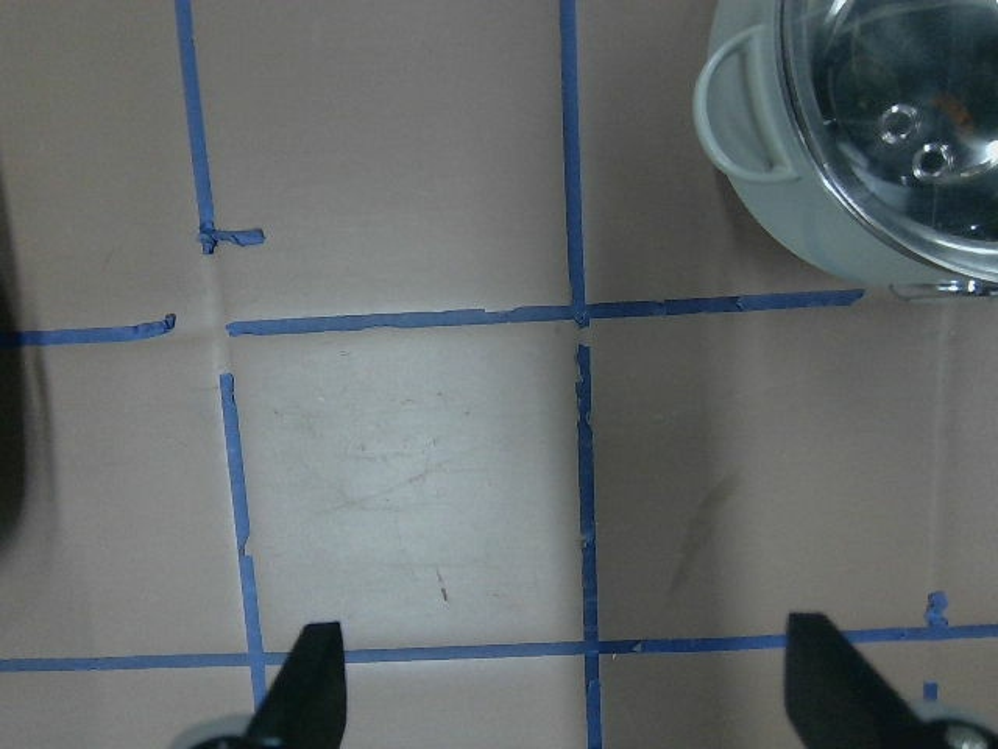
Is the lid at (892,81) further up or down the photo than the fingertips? up
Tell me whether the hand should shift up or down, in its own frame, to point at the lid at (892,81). up
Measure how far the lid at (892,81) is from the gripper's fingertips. 38.0 cm
